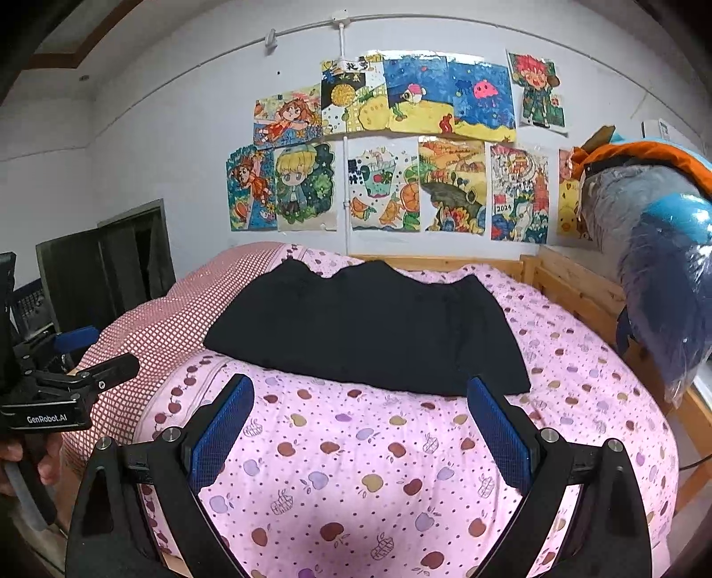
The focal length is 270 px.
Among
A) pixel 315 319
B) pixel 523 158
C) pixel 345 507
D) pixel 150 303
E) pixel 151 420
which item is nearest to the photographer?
pixel 345 507

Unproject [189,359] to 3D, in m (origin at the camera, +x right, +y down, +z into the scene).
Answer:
(-0.265, 0.094, 0.367)

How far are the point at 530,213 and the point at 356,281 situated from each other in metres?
0.827

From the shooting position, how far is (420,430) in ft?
0.898

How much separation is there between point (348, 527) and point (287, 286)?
1.384ft

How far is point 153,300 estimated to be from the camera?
49.2 cm

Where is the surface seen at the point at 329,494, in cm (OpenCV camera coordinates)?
(-2.5, 17.0, 19.6)

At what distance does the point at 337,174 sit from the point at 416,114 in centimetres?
38.0

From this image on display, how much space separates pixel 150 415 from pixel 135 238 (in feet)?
5.490

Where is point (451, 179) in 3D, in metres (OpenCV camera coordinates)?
(0.340, -0.438, 0.889)

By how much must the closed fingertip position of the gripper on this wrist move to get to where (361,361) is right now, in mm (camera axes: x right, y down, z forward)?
(4, 47, 239)

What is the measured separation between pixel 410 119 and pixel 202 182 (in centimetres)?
95.1

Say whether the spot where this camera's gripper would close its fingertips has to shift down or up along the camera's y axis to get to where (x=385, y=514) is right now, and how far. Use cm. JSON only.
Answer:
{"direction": "down", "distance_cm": 14.5}

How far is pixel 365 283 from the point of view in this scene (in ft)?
1.566

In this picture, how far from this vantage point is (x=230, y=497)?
7.40 inches

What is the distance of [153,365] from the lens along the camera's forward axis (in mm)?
343

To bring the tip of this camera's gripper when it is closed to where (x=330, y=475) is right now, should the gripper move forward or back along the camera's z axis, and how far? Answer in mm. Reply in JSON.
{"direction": "forward", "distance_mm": 86}

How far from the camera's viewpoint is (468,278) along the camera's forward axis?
0.544 meters

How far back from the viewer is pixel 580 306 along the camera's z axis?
22.13 inches

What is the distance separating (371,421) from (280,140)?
1.056 meters

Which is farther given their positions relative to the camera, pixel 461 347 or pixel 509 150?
pixel 509 150

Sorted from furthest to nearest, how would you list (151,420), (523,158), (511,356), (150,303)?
(523,158) → (150,303) → (511,356) → (151,420)

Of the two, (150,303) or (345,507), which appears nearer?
(345,507)

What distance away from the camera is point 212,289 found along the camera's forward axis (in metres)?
0.545

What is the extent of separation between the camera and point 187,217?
1.132 meters

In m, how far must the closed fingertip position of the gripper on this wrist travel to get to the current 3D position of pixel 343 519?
0.154

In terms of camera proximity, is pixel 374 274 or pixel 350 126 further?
pixel 350 126
